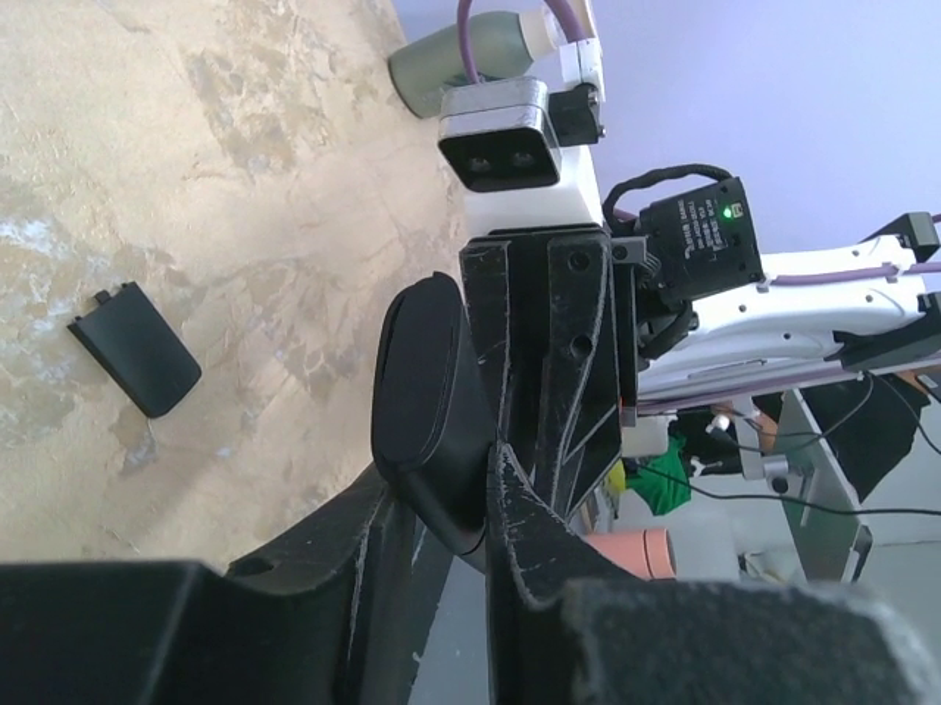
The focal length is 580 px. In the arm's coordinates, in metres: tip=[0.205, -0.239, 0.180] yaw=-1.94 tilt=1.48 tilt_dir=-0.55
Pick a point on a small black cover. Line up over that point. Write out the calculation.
Small black cover: pixel (125, 334)
Going straight down, the gripper lands at: (52, 530)
Offset right in the image ≈ -0.003 m
Offset up in the image ≈ 0.087 m
Image right, in the arm's axes = (cos(yaw), sin(yaw)) = (cos(-1.94), sin(-1.94)) = (-0.361, -0.933)
Image up, in the arm's axes = (-sin(yaw), cos(yaw)) = (0.933, -0.361)
Move = offset right × image right + offset up × image up = -0.003 × (-0.361, -0.933) + 0.087 × (0.933, -0.361) = (0.082, -0.029) m
Goal = tip + move = (0.205, -0.239) + (0.082, -0.029) = (0.287, -0.268) m
Distance to move = √(0.082² + (-0.029)²) = 0.087 m
Lined up before the move (within 0.02 m)? 0.087 ≥ 0.02, so no
